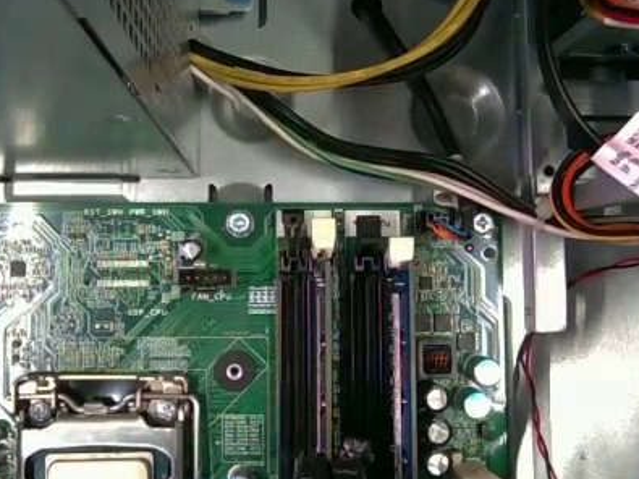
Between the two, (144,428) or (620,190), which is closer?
(620,190)

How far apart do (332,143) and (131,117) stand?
7.7 cm

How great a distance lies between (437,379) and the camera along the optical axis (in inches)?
7.27

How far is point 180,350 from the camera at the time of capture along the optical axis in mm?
186

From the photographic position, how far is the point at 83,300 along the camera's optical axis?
7.28 inches

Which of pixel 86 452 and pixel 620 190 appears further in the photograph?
pixel 86 452

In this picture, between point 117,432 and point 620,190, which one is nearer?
point 620,190

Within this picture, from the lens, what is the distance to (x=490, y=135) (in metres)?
0.208

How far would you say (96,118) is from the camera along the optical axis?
0.402ft

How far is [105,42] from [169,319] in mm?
113

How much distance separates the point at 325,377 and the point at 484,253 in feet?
0.199

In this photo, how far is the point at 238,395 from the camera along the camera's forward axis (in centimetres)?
18.7

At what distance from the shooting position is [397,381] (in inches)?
6.77

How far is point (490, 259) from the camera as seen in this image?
0.643 feet

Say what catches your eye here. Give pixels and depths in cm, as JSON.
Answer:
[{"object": "motherboard", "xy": [96, 272], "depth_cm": 18.6}]

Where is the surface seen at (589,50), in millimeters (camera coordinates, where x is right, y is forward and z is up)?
(83, 200, 58)

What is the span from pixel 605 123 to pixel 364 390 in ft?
0.370

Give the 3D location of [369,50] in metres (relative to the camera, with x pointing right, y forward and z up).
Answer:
(0.016, 0.207, 0.061)
